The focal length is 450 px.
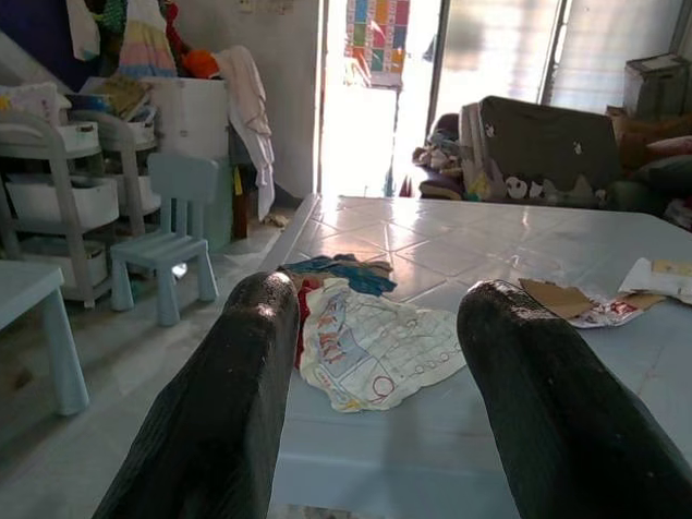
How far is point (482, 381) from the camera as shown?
8.7cm

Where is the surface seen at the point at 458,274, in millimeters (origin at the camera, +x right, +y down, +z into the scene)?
(141, 19, 558)

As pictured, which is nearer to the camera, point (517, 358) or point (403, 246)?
point (517, 358)

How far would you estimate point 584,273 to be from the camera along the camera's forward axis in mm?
587

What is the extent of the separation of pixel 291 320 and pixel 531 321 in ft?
0.159

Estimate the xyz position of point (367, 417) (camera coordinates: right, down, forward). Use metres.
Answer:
(0.014, 0.103, 0.288)

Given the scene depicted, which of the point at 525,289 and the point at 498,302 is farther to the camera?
the point at 525,289

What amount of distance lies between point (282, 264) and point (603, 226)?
2.163 ft

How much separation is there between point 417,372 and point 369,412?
0.051m

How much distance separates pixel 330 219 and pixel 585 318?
17.73 inches

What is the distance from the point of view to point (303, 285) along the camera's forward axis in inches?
15.40

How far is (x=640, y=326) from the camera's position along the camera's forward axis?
0.445 metres

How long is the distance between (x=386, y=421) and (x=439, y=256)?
0.366 m

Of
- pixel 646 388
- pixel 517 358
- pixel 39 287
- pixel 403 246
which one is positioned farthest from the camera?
pixel 39 287

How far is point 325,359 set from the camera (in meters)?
0.309

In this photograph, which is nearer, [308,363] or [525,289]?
[308,363]

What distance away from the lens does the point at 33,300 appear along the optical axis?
3.325 feet

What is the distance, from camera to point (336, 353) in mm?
315

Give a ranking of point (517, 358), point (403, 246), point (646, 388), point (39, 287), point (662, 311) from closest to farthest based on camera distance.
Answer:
point (517, 358), point (646, 388), point (662, 311), point (403, 246), point (39, 287)

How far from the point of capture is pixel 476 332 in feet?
0.299

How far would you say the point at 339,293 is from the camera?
328 mm

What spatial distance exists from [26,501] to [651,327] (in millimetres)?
1236

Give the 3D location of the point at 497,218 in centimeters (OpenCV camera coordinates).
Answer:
(29.2, -7.9, 85.2)
